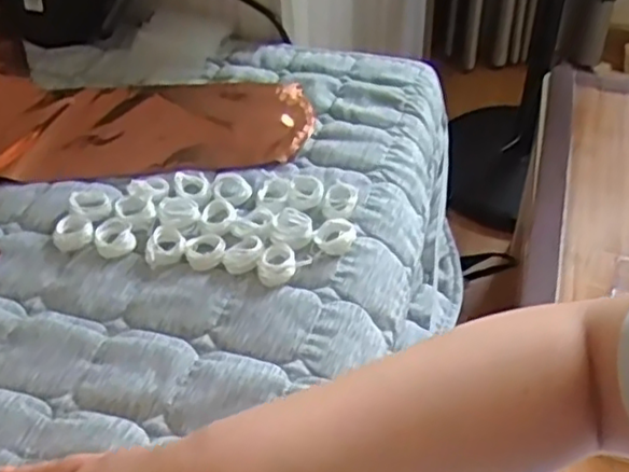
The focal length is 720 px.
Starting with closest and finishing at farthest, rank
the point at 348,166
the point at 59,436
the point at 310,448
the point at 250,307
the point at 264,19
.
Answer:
the point at 310,448
the point at 59,436
the point at 250,307
the point at 348,166
the point at 264,19

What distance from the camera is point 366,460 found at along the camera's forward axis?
0.363 meters

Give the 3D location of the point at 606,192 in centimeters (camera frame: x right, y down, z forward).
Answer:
(46.3, -6.9, 112.2)

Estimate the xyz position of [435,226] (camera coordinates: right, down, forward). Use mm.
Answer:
(132, -10, 775)

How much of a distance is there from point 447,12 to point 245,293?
4.746ft

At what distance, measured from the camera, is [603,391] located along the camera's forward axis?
38.5 centimetres

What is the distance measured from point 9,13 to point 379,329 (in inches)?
19.69

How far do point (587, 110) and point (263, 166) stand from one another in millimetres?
836

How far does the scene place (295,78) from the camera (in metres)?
0.674

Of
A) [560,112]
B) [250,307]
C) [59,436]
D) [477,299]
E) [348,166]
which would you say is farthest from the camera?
[477,299]

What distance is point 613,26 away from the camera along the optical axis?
6.866 ft

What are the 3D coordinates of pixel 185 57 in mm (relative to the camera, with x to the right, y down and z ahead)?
(-123, -171, 690)

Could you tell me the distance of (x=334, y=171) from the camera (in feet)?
1.902

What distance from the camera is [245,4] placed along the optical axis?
70.3 centimetres

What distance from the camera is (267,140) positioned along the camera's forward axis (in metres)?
0.624

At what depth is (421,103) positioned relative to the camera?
657mm

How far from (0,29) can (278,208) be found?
0.406 metres

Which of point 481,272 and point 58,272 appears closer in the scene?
point 58,272

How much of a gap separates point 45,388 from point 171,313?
91 millimetres

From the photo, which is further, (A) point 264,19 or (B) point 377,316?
(A) point 264,19

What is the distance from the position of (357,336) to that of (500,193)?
1.333 m

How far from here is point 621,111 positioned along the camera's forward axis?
121.8 centimetres

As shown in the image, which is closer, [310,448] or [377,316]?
[310,448]
